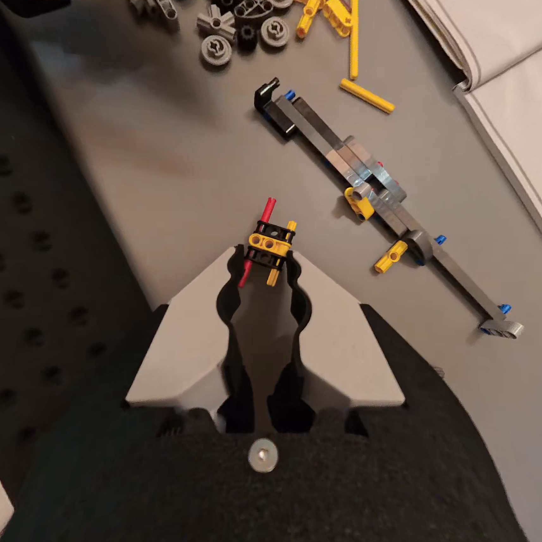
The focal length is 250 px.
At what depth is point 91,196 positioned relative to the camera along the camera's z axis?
146 mm

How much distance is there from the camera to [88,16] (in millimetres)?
162

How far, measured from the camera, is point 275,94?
0.172 metres

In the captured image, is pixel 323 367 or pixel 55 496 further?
pixel 323 367

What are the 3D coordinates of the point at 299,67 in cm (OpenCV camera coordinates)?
(1.9, -13.4, 17.5)

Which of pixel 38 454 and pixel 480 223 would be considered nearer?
pixel 38 454

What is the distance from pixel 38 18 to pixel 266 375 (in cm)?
25.8

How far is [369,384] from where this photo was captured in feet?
0.215

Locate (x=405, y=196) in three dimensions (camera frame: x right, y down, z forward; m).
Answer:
(0.089, -0.048, 0.170)

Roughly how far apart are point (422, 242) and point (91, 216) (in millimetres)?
194

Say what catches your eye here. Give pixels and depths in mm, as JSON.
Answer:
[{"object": "small yellow-and-black subassembly", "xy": [269, 243], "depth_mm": 144}]

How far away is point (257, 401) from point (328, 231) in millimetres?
117

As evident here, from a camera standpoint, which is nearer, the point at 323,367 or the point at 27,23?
the point at 323,367

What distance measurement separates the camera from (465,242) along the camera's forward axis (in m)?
0.177

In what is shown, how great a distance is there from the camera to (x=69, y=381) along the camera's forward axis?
12.6 centimetres

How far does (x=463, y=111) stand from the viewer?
0.184m

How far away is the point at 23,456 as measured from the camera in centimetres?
12.1

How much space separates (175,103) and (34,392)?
18.0cm
